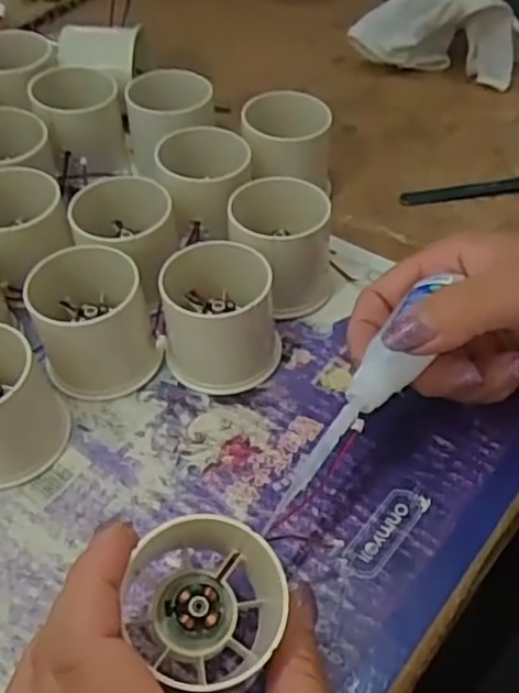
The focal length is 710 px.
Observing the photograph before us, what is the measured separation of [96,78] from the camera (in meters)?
0.445

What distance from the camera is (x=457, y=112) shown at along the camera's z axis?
501 mm

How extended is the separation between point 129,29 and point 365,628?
39.2 centimetres

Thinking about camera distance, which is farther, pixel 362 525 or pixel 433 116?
pixel 433 116

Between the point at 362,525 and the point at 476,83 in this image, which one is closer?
the point at 362,525

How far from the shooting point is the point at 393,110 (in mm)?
507

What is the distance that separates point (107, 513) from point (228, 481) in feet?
0.174

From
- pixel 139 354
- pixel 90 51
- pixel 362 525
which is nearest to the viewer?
pixel 362 525

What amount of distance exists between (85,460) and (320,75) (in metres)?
0.356

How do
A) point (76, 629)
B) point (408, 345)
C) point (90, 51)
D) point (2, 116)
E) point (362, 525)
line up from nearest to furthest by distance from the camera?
point (76, 629) < point (408, 345) < point (362, 525) < point (2, 116) < point (90, 51)

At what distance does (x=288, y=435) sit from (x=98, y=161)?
219 mm

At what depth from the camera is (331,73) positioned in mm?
544

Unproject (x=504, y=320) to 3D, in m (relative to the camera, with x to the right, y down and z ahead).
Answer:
(0.090, -0.009, 0.261)

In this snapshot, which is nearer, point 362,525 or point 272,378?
point 362,525

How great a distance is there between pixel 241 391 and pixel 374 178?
18.4cm

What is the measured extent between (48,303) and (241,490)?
0.136 metres

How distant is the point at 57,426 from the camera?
0.328 m

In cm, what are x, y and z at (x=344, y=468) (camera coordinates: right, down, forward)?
(3.7, 5.4, 31.0)

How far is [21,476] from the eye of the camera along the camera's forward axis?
312 millimetres

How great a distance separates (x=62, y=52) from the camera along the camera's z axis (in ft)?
1.496

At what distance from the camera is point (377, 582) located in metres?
0.273

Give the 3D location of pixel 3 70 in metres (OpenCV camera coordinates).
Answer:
(-0.151, -0.162, 0.443)

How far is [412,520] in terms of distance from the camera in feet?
0.955
